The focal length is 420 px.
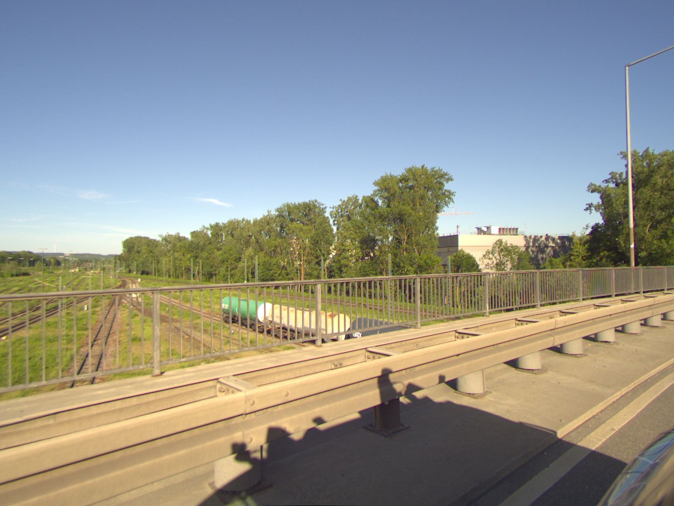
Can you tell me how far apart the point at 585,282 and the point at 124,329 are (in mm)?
64080

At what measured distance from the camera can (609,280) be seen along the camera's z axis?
1409 cm

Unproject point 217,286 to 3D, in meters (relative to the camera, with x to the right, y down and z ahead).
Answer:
(-1.53, 0.41, 5.25)

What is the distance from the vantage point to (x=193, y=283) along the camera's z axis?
16.5 ft

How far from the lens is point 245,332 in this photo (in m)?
59.7

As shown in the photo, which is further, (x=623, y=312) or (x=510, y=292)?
(x=510, y=292)

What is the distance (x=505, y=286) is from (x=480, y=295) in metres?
1.14

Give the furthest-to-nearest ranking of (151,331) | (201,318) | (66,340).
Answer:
(201,318) → (151,331) → (66,340)

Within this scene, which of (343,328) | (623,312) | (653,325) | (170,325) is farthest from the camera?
(170,325)

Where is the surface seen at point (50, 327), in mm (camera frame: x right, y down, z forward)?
(-44069, 10990, 62007)

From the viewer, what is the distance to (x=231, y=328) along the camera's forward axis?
5824 cm

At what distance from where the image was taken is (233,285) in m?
5.40

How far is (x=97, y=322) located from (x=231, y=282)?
250 feet

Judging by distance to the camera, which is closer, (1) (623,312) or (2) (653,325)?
(1) (623,312)

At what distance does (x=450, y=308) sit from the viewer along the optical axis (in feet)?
28.6

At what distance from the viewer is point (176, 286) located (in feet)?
16.0

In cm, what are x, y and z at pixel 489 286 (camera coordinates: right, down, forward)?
(345, 72, 972)

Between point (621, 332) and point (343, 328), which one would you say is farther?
point (343, 328)

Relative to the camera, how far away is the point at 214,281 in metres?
5.11

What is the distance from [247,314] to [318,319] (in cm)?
1800

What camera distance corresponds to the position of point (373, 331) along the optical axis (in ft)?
134

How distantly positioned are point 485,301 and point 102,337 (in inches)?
2327

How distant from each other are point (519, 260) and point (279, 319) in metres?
51.1
